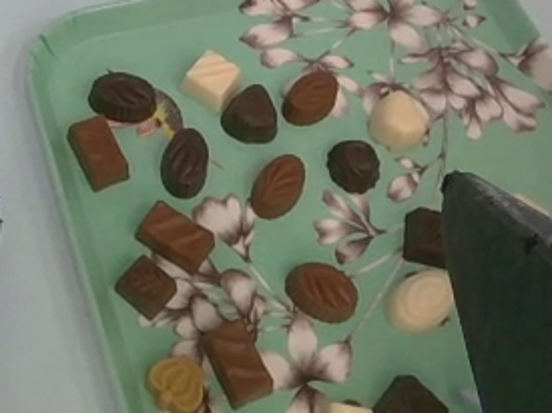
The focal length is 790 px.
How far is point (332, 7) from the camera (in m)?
0.487
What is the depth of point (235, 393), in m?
0.344
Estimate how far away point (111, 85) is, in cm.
41.7
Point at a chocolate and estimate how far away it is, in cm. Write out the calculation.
Location: (245, 379)
Edges: (218, 326), (255, 399)
Size in the image = √((255 − 218)² + (399 − 326)²) = 82 px
Physical size ≈ 3.6 cm
Depth = focal length × physical size ÷ size in the image = 790 × 3.6 ÷ 82 = 34.7 cm
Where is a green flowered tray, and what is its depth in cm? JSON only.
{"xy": [424, 23], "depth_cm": 49.3}
